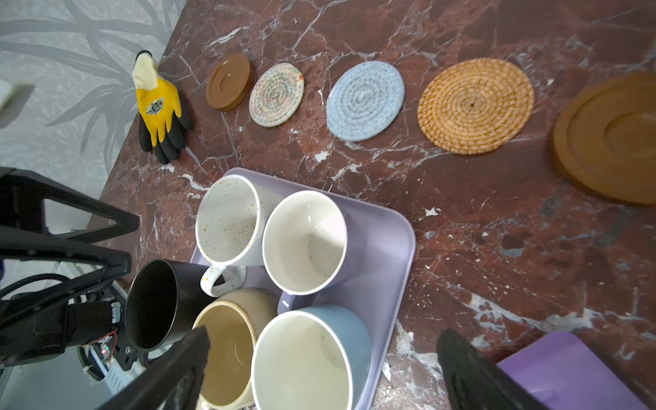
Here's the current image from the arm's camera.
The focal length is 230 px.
Q: Nearer to camera: the spot at <383, 275>, or the spot at <283, 119>?
A: spot at <383, 275>
Q: The spot at <560, 44> and the spot at <274, 246>: distance (inches)? Leave out the unit.
A: 13.7
Q: So how far away from us is the spot at <274, 246> in this picture (inches)? Leave out the unit.
A: 9.3
